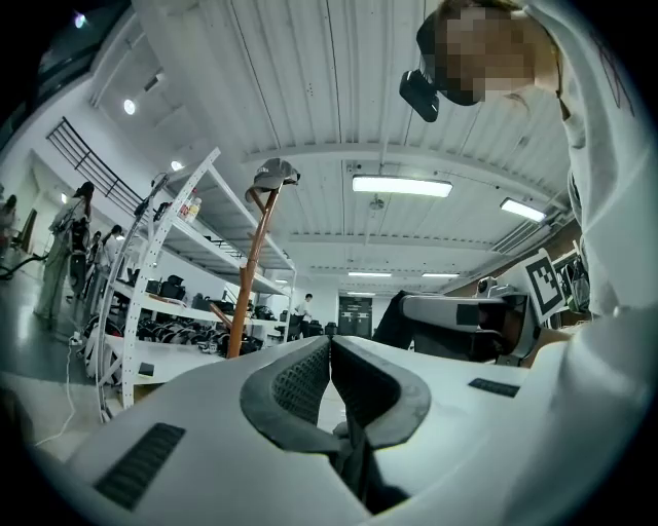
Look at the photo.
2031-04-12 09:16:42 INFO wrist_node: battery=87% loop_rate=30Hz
distance from camera to the spot at pixel (398, 149) (metres)?

about 1.39 meters

Are the camera and the spot at pixel (363, 284) more than 7 meters apart?

no

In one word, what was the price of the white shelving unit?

Unknown

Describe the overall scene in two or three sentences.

This is a wide fisheye view of a large indoor space with a white ribbed ceiling and bright lights. A pale gripper with dark textured jaws fills the bottom, and a white shelving unit loaded with dark items stands on the left beside a wooden stand. One person is close by at the upper right, and others are further back.

How far off is the grey cap located at (273, 175) from whoever took this picture (metres)?

about 0.50 meters

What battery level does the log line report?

The log line reports a battery level of 87%.

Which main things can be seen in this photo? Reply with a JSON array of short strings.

["white shelving unit", "cap", "wooden stand", "gripper jaws", "ceiling lights", "black and white square marker", "people", "white cable"]

How much farther from the camera is the spot at pixel (336, 292) than the spot at pixel (257, 293) (metres)?

about 2.66 meters

